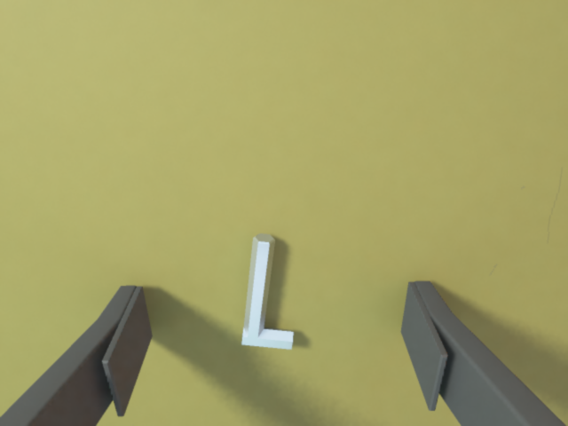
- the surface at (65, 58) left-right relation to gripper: Left
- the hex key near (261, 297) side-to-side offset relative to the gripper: 5mm left
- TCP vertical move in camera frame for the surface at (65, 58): Up
